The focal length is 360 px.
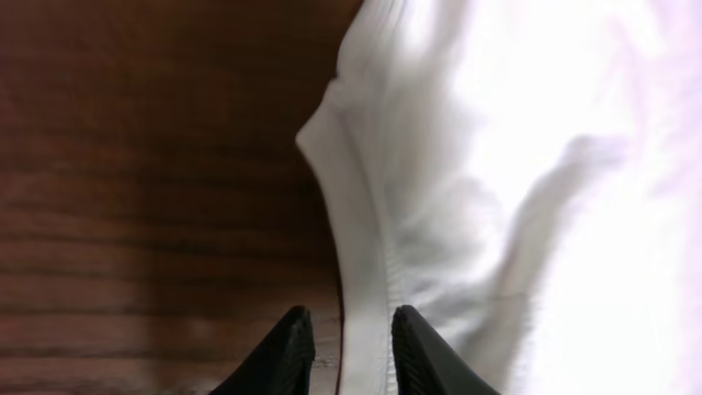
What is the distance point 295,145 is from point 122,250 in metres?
0.058

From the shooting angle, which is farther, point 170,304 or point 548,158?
point 548,158

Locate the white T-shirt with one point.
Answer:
(527, 165)

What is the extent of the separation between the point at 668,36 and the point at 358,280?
0.161 meters

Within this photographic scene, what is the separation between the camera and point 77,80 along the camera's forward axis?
0.097m

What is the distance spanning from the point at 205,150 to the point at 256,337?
0.192 ft

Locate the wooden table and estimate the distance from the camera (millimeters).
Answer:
[144,165], 101 millimeters

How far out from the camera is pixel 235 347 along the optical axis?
0.354 feet

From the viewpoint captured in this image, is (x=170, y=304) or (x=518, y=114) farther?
(x=518, y=114)

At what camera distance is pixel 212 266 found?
10.6 centimetres

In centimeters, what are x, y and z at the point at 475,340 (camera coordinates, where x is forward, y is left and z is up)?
(12.3, -4.2, -4.9)

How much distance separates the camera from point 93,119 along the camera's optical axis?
0.098m

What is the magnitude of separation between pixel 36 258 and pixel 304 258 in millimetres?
73

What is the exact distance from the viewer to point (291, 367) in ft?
0.235

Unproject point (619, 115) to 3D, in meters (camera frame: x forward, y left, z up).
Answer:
(0.141, -0.107, 0.033)

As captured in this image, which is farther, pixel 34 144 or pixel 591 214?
pixel 591 214

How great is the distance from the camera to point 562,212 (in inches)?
5.27

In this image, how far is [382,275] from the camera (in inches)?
4.59

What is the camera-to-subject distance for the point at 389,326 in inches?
4.64
